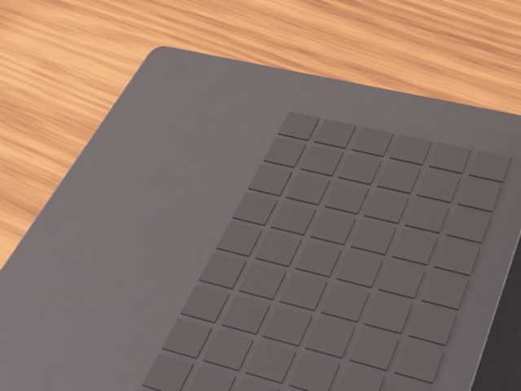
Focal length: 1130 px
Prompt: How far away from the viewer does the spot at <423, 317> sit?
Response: ~47.0 cm

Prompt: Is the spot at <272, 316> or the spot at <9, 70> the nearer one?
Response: the spot at <272, 316>

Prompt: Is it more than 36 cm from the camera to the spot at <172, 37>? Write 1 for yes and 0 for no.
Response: 1

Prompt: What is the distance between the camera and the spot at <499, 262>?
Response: ~48.6 cm

